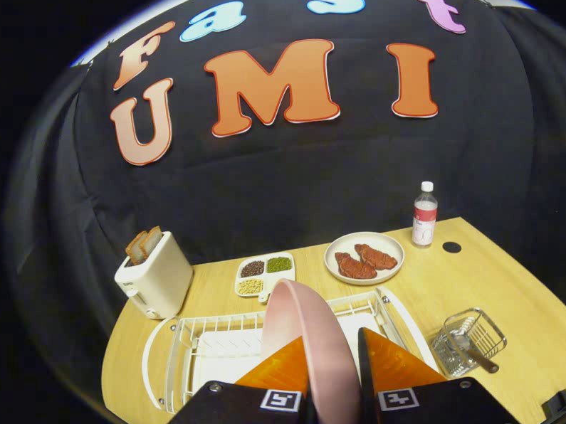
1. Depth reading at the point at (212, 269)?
632 mm
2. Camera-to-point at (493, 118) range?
466 mm
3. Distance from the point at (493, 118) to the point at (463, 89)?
155 mm
